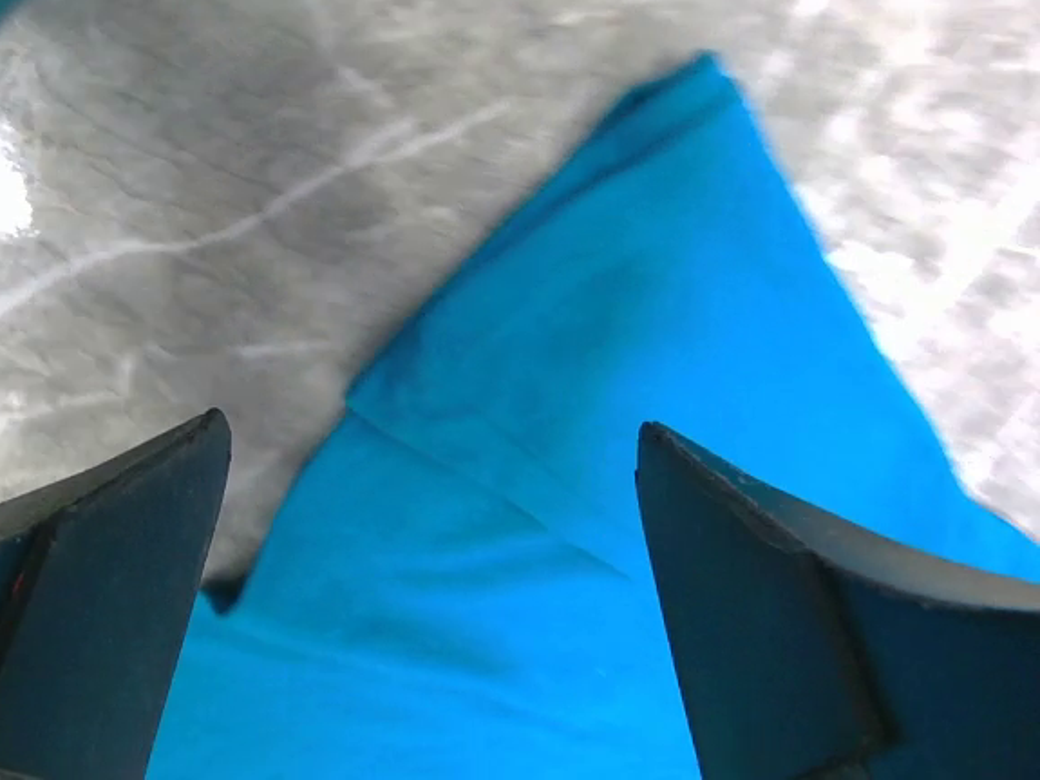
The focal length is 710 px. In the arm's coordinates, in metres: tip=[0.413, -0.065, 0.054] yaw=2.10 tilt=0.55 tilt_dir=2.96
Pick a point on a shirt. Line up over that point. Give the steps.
Shirt: pixel (606, 364)
Where the gripper would land: (379, 353)
Offset right in the picture ~ 0.066 m
Offset up in the picture ~ -0.013 m
Picture right, in the arm's axes = (cos(yaw), sin(yaw)) = (cos(2.10), sin(2.10)) = (-0.505, 0.863)
Picture up, in the arm's axes = (-sin(yaw), cos(yaw)) = (-0.863, -0.505)
Move = offset right * picture right + offset up * picture up = 0.066 * (-0.505, 0.863) + (-0.013) * (-0.863, -0.505) = (-0.022, 0.064) m
New position = tip + move = (0.413, -0.065) + (-0.022, 0.064) = (0.391, -0.001) m
Length of the move = sqrt((-0.022)**2 + 0.064**2) = 0.068 m
Lined up to begin with (within 0.02 m)? 0.068 >= 0.02, so no
